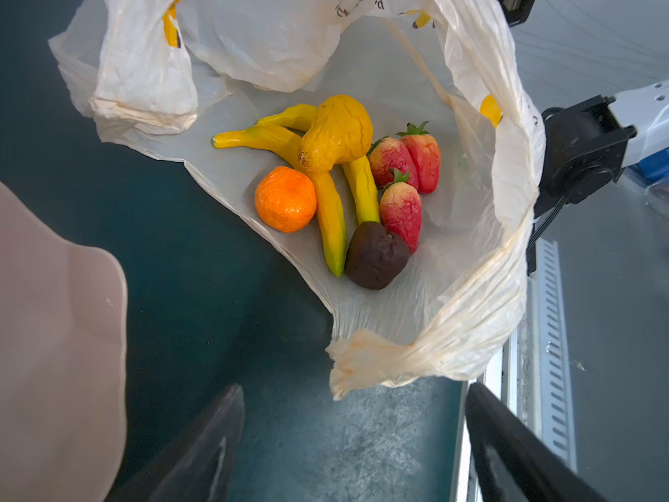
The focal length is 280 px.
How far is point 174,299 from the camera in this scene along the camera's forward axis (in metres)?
0.24

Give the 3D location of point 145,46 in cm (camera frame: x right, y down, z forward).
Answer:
(-8.5, -8.6, 13.2)

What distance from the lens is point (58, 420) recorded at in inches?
6.78

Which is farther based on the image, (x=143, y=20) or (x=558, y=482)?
(x=143, y=20)

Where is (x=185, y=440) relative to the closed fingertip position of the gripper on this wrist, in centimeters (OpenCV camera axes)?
(-4.3, -0.5, -2.1)

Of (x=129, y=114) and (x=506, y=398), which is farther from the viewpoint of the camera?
(x=506, y=398)

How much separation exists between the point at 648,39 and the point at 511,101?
28.23 inches

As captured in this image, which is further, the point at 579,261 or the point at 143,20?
the point at 579,261

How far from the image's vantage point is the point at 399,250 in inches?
10.00

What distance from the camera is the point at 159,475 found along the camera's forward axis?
0.211ft

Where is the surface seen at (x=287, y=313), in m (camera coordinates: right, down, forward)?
(-0.041, 0.053, 0.258)

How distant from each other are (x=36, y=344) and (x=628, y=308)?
0.69 m

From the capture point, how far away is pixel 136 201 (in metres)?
0.26

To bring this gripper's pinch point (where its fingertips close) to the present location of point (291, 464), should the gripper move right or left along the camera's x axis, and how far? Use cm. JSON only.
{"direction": "left", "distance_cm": 3.7}

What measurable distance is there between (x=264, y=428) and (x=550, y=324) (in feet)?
1.17

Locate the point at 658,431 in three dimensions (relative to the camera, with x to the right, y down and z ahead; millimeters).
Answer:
(402, 210, 323)

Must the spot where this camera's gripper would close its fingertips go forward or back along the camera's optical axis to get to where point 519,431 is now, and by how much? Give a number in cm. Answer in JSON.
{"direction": "back", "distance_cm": 2.5}

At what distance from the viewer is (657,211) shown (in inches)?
23.00

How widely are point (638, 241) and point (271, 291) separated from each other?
0.70 m

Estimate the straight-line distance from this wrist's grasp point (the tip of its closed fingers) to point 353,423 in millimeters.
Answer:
163

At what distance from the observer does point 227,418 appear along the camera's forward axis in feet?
0.28

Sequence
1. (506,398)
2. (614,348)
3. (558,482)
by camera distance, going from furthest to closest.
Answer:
(614,348)
(506,398)
(558,482)

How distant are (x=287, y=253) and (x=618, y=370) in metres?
0.45

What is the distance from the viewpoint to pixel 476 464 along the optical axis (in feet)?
0.28

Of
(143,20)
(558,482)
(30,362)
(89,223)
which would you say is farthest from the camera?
(89,223)

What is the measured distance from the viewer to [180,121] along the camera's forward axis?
15.9 cm

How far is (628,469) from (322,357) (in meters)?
0.36
